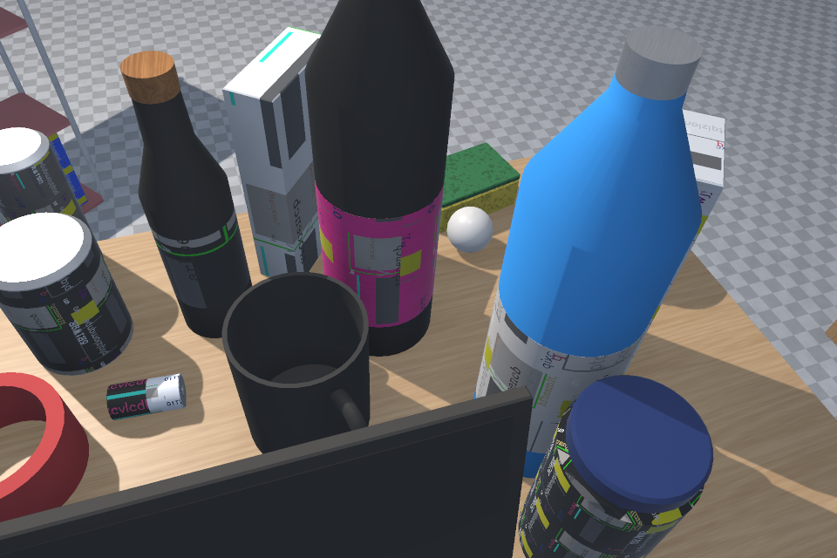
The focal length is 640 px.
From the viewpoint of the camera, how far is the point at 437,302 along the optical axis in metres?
0.563

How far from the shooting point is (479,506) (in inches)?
12.63

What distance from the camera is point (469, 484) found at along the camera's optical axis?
0.306 metres

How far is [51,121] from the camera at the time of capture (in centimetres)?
150.1

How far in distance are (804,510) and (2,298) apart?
0.572m

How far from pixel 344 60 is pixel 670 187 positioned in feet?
0.588

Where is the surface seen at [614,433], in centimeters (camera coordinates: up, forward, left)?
(-7.7, 32.0, -9.8)

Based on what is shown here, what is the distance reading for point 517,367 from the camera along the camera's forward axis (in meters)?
0.374

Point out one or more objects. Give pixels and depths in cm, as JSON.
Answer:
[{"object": "mug", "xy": [296, 350], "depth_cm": 49.2}, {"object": "bottle", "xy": [185, 198], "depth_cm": 41.9}]

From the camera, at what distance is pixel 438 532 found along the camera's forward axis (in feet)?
1.059

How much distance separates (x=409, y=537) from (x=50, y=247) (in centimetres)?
31.3

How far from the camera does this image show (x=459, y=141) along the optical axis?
1.937 metres

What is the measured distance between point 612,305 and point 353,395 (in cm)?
18.2

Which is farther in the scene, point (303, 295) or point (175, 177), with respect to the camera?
point (303, 295)

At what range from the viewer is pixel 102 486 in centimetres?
44.1

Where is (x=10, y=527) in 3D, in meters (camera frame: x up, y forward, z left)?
(-0.092, 0.236, 0.151)

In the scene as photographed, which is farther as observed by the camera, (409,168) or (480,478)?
(409,168)

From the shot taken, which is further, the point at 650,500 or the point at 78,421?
the point at 78,421
